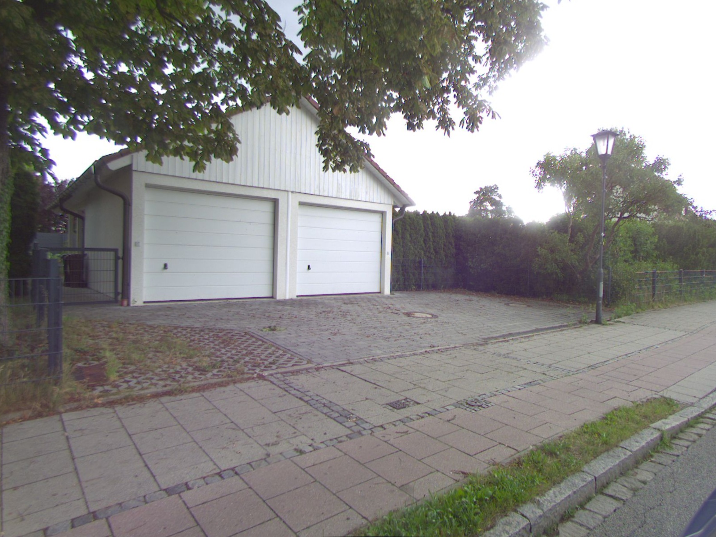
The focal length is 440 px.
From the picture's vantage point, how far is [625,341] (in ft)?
25.4

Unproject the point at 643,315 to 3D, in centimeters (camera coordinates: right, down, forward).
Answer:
(712, 112, 1077)

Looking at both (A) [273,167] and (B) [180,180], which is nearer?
(B) [180,180]

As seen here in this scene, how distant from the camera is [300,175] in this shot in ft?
35.2

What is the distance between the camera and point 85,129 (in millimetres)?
5400

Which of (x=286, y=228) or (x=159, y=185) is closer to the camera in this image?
(x=159, y=185)

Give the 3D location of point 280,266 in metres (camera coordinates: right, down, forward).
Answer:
(-1.81, -0.04, 10.55)

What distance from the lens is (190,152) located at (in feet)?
18.3

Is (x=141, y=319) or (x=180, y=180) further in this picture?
(x=180, y=180)

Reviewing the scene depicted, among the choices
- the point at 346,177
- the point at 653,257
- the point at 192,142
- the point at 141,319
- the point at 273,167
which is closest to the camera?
the point at 192,142

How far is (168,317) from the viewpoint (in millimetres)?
7584

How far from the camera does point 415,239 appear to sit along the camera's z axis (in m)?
15.3

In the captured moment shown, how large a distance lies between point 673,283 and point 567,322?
281 inches

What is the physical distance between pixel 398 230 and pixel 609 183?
6.37m

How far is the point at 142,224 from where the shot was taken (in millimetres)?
8740

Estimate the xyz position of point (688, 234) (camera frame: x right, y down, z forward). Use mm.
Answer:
(13972, -1389, 18148)

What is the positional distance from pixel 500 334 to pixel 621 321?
4114 mm

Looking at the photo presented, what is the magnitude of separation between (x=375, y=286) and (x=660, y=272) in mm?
9975

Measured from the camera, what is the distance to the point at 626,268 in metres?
13.3

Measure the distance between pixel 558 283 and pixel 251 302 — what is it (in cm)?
1011

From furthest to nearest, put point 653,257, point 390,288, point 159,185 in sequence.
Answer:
point 653,257
point 390,288
point 159,185

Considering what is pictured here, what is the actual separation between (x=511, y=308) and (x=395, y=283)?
4333 millimetres

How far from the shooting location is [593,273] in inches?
535
